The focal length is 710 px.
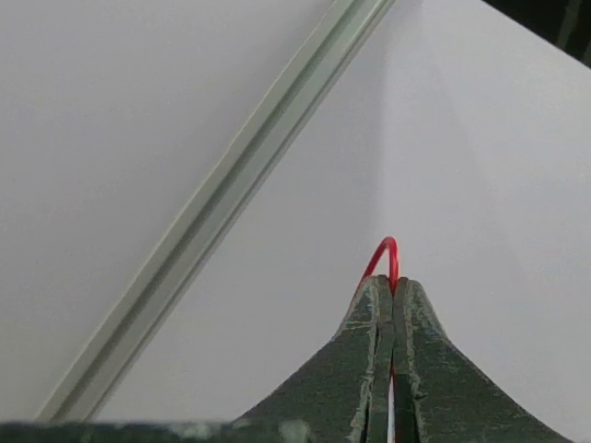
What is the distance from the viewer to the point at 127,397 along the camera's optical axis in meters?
0.599

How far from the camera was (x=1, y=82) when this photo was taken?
1.250 ft

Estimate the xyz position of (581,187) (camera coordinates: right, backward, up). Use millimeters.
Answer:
(236, -559, 28)

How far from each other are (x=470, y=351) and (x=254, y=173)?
0.742ft

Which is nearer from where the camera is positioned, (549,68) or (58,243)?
(58,243)

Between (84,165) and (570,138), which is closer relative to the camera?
(84,165)

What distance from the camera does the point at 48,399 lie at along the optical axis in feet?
1.897

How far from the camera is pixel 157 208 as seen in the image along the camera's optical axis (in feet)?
1.818

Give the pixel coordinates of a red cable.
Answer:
[392, 249]

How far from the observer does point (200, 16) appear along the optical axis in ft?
1.578

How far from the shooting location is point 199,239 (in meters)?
0.588

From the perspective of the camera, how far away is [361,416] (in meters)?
0.080

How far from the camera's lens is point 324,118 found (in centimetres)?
60.5

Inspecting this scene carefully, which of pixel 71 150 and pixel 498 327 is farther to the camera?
pixel 498 327

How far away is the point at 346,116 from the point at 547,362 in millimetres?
262

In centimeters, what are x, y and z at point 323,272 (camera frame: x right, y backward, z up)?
(2.5, -58.4, -4.2)

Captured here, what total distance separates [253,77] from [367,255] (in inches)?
6.66

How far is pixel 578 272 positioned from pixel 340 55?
0.267 meters
